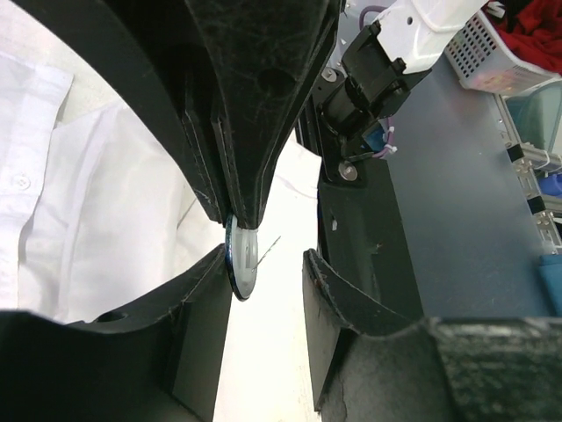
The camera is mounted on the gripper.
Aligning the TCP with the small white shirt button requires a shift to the left.
